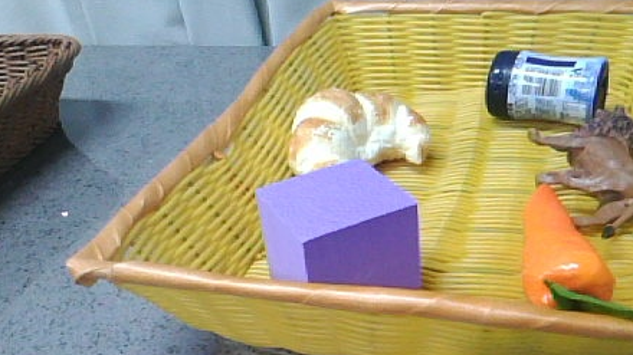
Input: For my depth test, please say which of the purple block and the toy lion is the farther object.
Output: The toy lion
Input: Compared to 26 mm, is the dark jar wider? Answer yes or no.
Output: Yes
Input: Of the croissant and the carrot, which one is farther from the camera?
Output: The croissant
